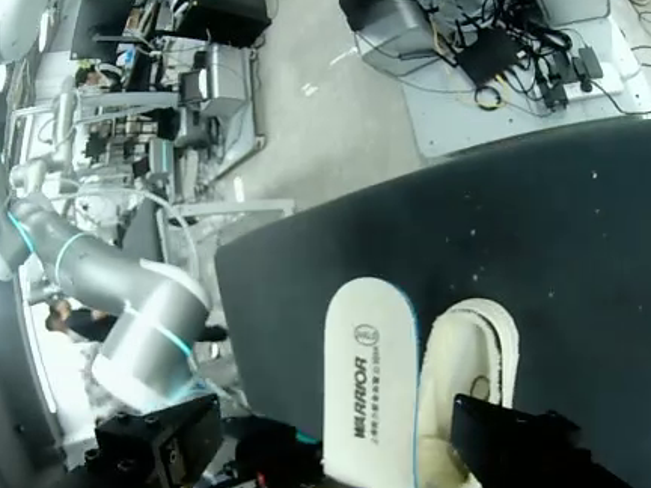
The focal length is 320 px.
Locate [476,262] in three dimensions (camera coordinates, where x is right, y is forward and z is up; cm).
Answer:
(13.8, 26.8, -1.4)

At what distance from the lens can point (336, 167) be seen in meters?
1.39

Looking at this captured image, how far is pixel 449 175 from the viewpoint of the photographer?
28.1cm

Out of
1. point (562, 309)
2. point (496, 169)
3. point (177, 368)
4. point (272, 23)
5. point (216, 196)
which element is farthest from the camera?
point (216, 196)

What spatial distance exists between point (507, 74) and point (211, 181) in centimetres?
201.1

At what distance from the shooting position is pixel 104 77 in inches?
69.66

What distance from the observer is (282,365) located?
0.52 metres

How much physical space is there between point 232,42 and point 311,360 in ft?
6.74

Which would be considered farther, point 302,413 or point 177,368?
point 302,413

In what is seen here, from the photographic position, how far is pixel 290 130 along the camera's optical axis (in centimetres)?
159.9

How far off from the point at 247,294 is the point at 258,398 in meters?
0.23

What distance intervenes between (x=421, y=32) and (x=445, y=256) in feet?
2.58

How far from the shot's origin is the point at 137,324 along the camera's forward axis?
30.2 cm

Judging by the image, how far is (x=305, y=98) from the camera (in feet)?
4.92

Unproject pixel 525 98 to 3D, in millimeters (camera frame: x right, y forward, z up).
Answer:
(560, 719, 444)

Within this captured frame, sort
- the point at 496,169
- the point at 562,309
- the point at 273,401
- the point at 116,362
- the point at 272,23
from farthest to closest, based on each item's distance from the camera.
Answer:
the point at 272,23, the point at 273,401, the point at 116,362, the point at 496,169, the point at 562,309

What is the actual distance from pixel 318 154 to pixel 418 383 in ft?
4.63

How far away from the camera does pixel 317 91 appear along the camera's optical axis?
1.43 meters

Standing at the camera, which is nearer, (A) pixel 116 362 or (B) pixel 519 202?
(B) pixel 519 202

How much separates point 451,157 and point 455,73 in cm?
29.2

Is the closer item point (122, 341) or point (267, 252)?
point (122, 341)

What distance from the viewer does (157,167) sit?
271.4 centimetres

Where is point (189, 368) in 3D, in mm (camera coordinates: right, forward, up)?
(-167, 339, -145)
